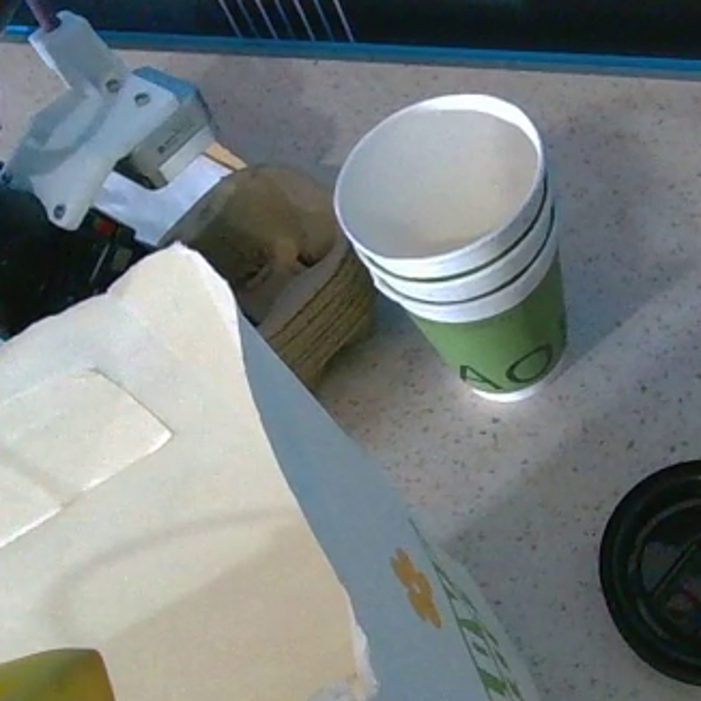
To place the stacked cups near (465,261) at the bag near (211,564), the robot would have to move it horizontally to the left in the image.
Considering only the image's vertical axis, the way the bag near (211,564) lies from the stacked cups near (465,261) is down.
